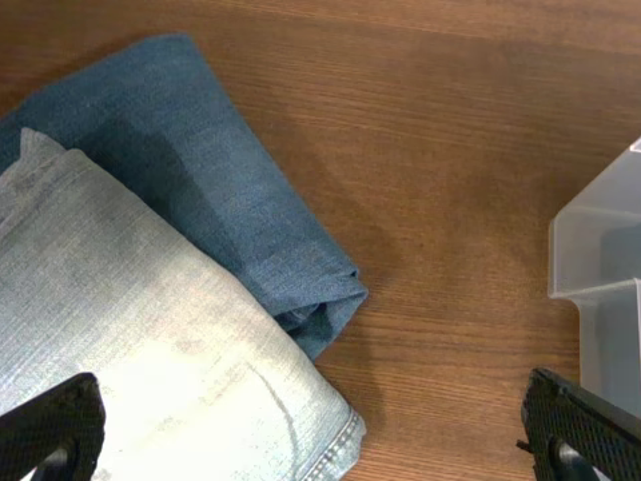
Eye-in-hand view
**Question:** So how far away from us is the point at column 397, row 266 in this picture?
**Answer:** The estimated depth of the point at column 397, row 266 from the camera is 31.1 centimetres.

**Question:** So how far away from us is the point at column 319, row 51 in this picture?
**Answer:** The estimated depth of the point at column 319, row 51 from the camera is 36.5 centimetres.

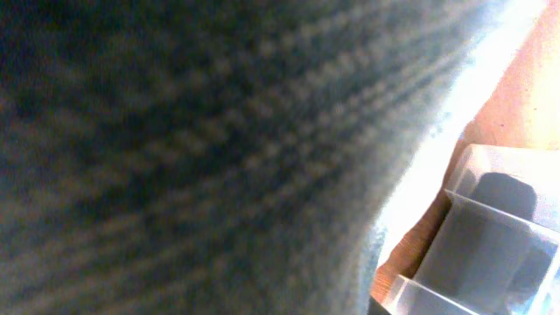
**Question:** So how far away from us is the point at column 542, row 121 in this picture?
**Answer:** The estimated depth of the point at column 542, row 121 from the camera is 46.6 centimetres.

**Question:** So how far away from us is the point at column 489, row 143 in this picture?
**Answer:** The estimated depth of the point at column 489, row 143 from the camera is 34.5 centimetres.

